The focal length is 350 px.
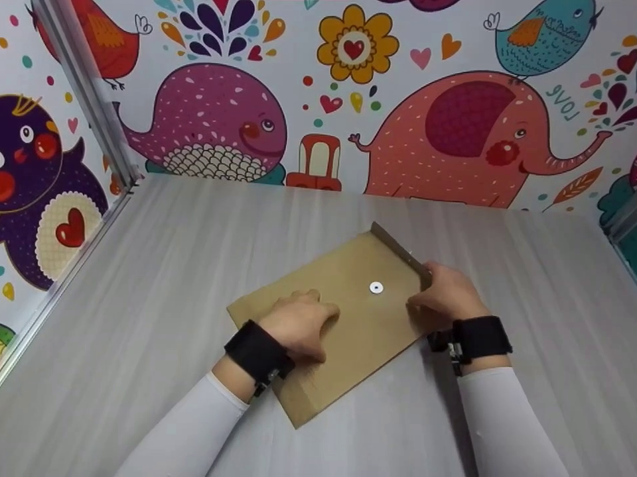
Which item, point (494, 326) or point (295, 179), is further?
point (295, 179)

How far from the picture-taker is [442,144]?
738 mm

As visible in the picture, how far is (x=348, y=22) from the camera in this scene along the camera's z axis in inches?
23.04

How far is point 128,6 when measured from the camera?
0.596 m

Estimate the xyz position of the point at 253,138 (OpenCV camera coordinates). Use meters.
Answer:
(-0.146, -0.224, 0.768)

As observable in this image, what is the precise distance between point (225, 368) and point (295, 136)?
0.504 metres

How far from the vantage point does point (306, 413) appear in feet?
1.668

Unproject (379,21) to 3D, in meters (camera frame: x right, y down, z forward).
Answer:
(0.104, -0.368, 0.581)

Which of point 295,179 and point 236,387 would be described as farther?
point 295,179

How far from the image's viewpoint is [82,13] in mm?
609

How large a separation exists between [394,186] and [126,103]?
0.624m

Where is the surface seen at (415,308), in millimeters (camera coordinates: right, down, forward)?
(176, 127, 634)

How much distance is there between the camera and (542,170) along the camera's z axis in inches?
29.80

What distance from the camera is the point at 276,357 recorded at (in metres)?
0.459

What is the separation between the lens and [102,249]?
0.700 metres

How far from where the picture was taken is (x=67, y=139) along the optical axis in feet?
2.249

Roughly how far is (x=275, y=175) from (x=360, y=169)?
207 millimetres

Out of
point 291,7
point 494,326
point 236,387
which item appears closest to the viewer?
point 236,387

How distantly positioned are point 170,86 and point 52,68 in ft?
0.658

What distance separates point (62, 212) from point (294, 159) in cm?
49.1

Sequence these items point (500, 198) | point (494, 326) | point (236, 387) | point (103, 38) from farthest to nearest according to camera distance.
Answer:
1. point (500, 198)
2. point (103, 38)
3. point (494, 326)
4. point (236, 387)

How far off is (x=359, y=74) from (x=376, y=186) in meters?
0.269

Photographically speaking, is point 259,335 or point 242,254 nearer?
point 259,335
